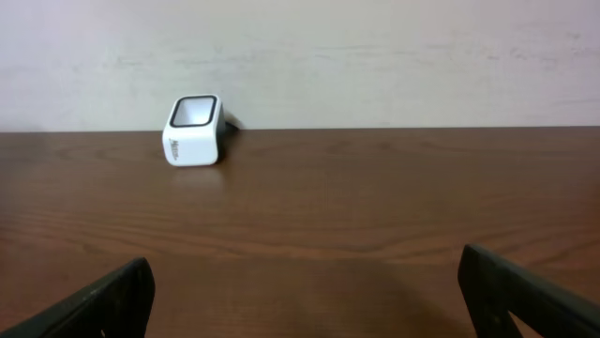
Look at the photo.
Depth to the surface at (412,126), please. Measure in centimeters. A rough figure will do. approx. 58 centimeters
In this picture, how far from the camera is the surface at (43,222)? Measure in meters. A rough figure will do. approx. 0.39 meters
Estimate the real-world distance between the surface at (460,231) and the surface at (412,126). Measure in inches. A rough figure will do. approx. 11 inches
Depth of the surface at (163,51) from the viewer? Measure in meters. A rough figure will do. approx. 0.57 meters
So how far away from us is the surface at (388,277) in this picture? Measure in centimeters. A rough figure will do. approx. 29 centimeters
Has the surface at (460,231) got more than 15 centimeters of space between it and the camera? yes
